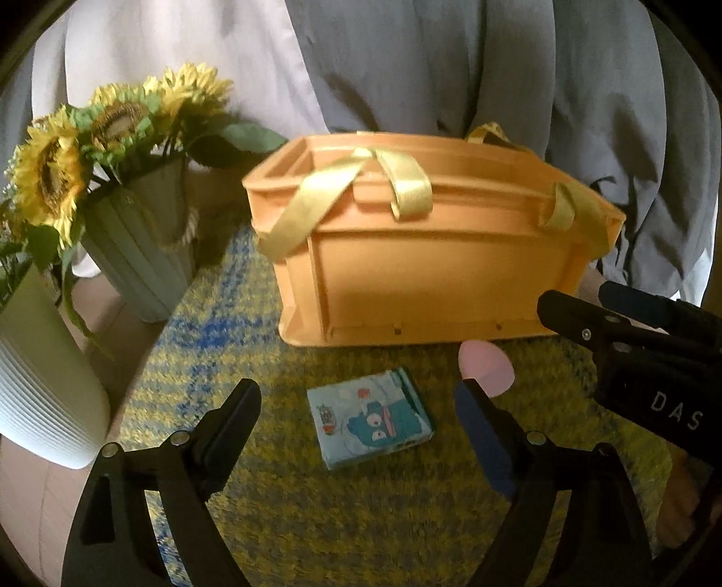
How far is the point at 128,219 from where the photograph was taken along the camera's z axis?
0.17 m

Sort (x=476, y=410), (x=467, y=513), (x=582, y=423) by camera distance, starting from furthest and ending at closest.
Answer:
(x=582, y=423) > (x=467, y=513) > (x=476, y=410)

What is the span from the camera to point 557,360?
0.21 meters

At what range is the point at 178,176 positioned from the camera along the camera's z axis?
7.91 inches

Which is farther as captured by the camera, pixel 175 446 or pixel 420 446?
pixel 420 446

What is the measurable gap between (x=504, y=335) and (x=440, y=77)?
29.8 centimetres

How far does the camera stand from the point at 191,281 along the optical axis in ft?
0.91

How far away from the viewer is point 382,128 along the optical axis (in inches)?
11.44

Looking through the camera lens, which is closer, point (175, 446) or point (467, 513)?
point (175, 446)

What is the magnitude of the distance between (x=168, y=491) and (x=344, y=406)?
0.408 ft

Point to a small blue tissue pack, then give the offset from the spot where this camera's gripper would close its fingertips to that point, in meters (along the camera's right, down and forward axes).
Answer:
(370, 418), offset (0.008, 0.032, 0.026)

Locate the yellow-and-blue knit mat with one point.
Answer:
[316, 519]

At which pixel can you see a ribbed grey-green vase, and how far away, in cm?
[140, 253], 19.8 cm

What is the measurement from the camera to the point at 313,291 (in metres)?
0.20

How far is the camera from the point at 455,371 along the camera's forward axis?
21.0cm

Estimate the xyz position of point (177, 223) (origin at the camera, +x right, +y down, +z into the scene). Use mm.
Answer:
(-177, -82, 222)

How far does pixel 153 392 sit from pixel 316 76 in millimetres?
426

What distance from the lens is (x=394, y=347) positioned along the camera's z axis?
23.0 centimetres

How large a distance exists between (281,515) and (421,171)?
0.21m

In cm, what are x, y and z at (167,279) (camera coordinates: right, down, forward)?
(-19.8, -2.9, 24.0)
